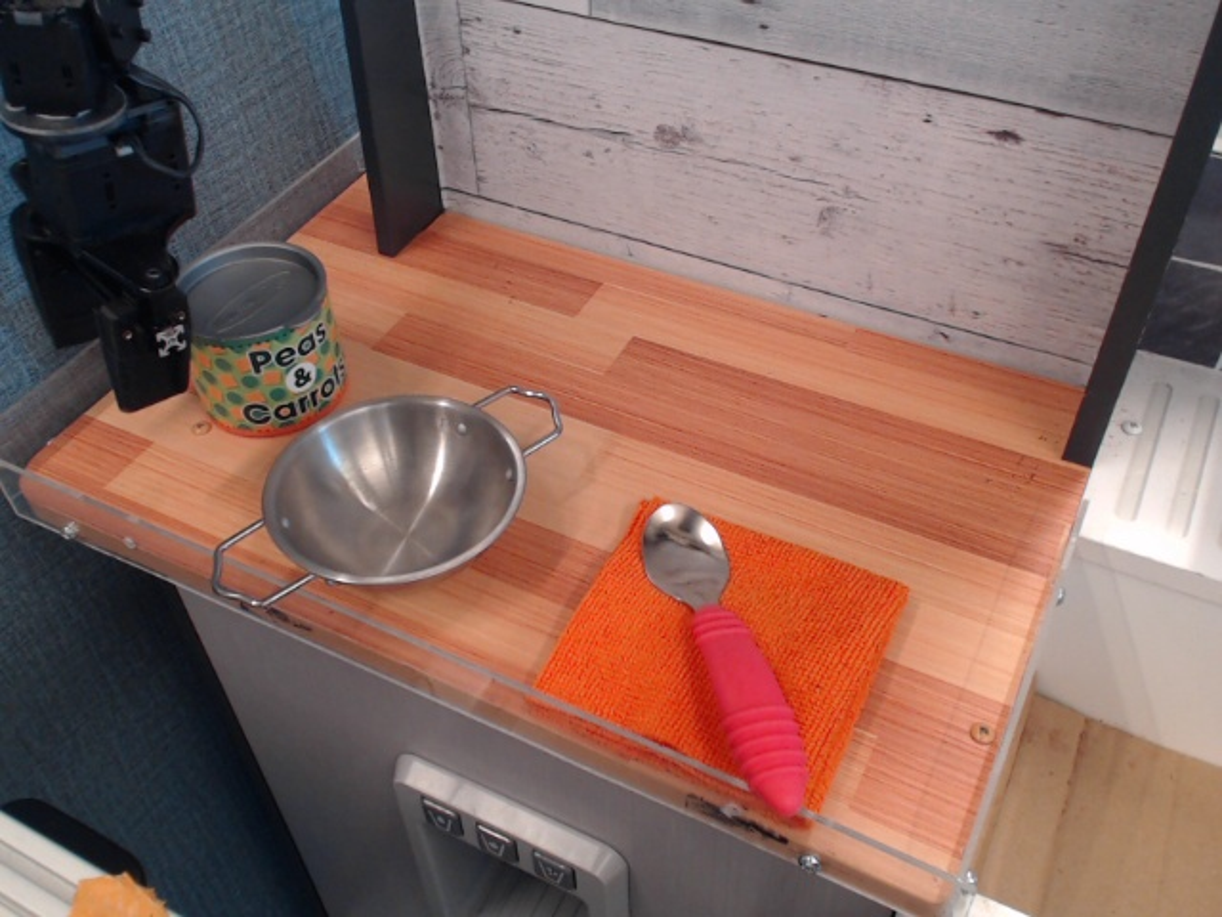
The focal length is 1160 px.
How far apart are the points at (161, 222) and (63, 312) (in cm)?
7.3
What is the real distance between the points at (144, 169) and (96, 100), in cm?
3.1
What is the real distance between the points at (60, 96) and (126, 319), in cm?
7.4
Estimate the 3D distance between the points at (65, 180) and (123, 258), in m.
0.030
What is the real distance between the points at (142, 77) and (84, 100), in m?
0.036
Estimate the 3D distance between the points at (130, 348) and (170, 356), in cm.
2.7
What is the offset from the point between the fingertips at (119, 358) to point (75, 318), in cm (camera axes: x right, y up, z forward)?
-2.0, 1.6, 0.6
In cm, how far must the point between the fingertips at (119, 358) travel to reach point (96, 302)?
2.8
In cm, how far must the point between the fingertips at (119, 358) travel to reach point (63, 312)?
2.8
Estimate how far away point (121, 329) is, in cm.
39.9
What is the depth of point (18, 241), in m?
0.431
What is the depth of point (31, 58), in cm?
36.0
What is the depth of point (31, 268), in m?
0.435
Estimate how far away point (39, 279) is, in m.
0.440
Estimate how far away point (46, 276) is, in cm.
44.1
